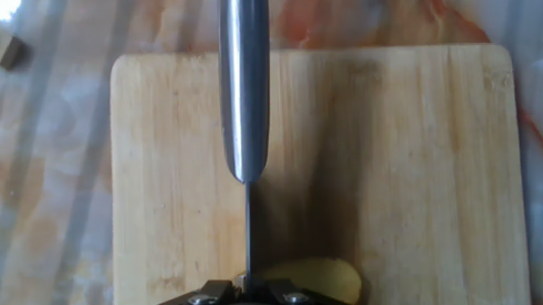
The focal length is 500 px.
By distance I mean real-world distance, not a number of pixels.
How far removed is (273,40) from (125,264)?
157mm

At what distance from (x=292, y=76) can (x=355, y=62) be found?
0.038 meters

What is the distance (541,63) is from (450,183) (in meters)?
0.103

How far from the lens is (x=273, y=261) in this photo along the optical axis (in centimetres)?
27.9

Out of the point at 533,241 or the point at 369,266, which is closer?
the point at 369,266

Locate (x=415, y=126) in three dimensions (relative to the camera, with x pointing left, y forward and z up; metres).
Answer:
(-0.083, 0.291, 0.015)

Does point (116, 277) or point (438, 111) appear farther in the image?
point (438, 111)

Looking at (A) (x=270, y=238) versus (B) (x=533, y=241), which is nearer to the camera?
(A) (x=270, y=238)

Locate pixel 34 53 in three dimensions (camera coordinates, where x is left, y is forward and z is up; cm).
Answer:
(14.1, 29.5, 5.9)

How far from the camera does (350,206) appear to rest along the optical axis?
0.285 metres

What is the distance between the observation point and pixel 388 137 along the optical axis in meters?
0.289

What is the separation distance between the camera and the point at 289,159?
28.4cm

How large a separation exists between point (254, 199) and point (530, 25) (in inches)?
8.08

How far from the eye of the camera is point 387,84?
0.291 metres

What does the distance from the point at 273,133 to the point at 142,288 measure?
0.112 metres

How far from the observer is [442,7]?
1.035 feet

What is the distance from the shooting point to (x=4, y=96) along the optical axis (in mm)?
291

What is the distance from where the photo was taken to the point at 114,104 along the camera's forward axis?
0.910 feet

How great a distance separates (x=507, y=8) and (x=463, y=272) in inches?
6.54

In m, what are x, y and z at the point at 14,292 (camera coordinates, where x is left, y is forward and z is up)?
(0.147, 0.284, -0.080)

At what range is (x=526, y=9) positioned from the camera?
319 millimetres
